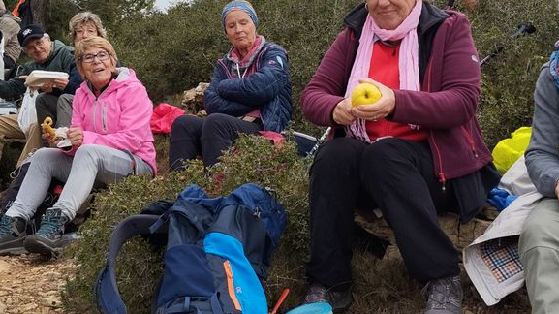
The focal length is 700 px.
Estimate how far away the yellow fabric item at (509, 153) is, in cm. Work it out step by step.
Edge pixels: (493, 164), (531, 127)
Actual size ≈ 30.7 cm
Size in the image = √((531 - 493)² + (164 - 127)²) = 53 px
Depth = focal length · actual size / size in the image = 700 · 30.7 / 53 = 405.5 cm
